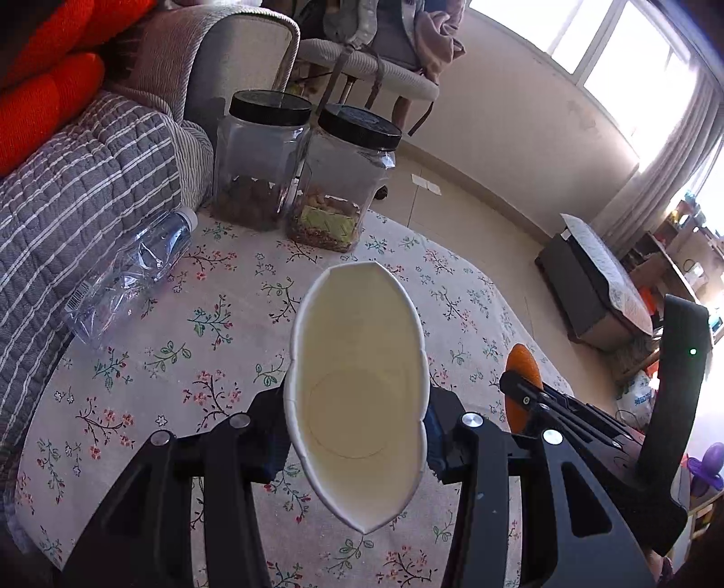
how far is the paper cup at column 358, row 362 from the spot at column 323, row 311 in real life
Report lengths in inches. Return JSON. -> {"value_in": 0.9}
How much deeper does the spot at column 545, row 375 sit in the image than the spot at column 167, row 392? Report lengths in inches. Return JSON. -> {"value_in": 7.6}
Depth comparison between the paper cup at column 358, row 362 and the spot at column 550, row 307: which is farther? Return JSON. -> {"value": "spot at column 550, row 307"}
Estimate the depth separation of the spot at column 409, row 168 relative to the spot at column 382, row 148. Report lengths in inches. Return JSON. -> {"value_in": 46.3}
